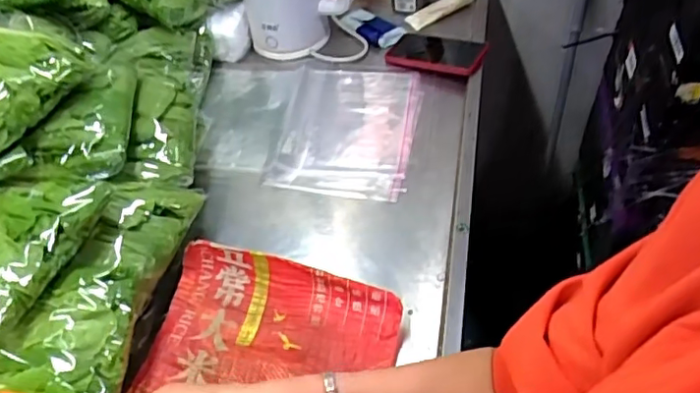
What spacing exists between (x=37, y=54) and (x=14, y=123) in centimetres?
9.1

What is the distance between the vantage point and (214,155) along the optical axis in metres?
0.90

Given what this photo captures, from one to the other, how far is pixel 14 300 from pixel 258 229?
31.8 cm

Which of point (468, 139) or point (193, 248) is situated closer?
point (193, 248)

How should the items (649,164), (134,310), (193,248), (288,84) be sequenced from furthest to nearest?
(288,84) > (649,164) > (193,248) > (134,310)

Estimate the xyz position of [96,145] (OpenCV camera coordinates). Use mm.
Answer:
(-311, -62, 710)

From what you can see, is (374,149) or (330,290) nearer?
(330,290)

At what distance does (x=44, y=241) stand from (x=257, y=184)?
328 millimetres

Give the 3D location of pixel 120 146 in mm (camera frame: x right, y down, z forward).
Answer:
(-282, -61, 713)

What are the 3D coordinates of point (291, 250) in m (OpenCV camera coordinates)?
(-0.079, 0.072, 0.783)

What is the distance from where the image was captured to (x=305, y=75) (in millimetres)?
999

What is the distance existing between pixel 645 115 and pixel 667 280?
0.73m

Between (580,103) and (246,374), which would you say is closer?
(246,374)

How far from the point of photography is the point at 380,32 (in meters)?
1.02

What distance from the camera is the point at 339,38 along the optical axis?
3.432ft

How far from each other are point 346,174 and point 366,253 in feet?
0.47

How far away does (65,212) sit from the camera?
0.62 meters

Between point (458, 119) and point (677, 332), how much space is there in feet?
2.19

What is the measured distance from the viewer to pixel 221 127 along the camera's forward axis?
3.042 feet

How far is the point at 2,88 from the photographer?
2.149 feet

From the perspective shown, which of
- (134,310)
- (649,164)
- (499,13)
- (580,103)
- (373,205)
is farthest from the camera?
(580,103)

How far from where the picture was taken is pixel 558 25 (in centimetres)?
118.7

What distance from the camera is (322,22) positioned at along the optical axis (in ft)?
3.40
